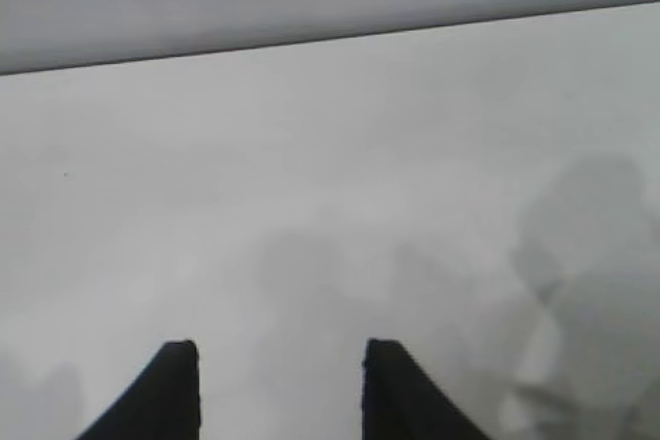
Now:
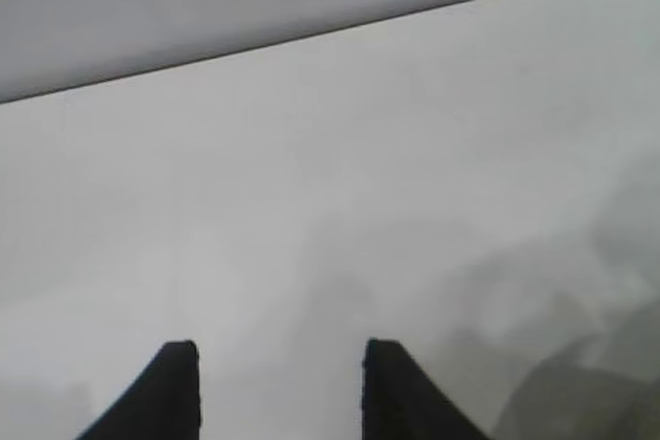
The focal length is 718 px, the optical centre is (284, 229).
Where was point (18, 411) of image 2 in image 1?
[2, 424]
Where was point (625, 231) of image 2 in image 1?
[659, 286]
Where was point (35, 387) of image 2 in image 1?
[23, 399]
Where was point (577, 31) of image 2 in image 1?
[621, 72]
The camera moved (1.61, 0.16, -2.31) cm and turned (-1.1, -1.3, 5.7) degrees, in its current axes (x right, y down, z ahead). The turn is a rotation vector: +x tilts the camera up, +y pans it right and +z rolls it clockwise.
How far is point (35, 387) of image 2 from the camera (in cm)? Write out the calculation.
Same point in image 1: (23, 399)
Lens distortion: small
With the camera's turn undone = (23, 399) rotated by (1.1, 1.3, -5.7) degrees = (60, 407)
Disparity in x = 60 - 35 = 25 px
Pixels from centre = 60 - 284 = -224 px
Depth = (focal length * move right - pixels from centre * move ahead) / disparity = (718 * 1.61 - (-224) * (-2.31)) / 25 = (1155.98 - 517.44) / 25 = 638.54 / 25 = 25.5 cm
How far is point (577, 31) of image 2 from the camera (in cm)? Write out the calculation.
Same point in image 1: (621, 72)
Lens distortion: small
With the camera's turn undone = (621, 72) rotated by (1.1, 1.3, -5.7) degrees = (624, 22)
Disparity in x = 624 - 577 = 47 px
Pixels from centre = 624 - 284 = 340 px
Depth = (focal length * move right - pixels from centre * move ahead) / disparity = (718 * 1.61 - 340 * (-2.31)) / 47 = (1155.98 - (-785.4)) / 47 = 1941.38 / 47 = 41.3 cm
